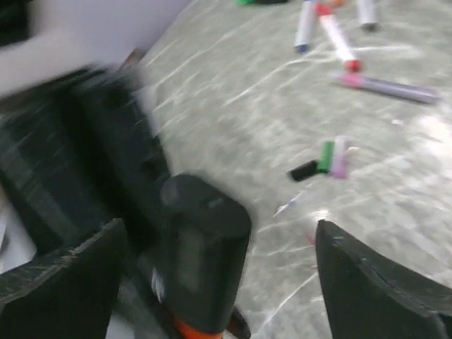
Question: Checking: how far is the translucent pink-ended pen near [411, 93] from my camera right now? Answer in millimeters. Digits only.
Answer: 357

Question: gripper has to go right for the translucent pink-ended pen near [411, 93]? Yes or no?
Answer: Yes.

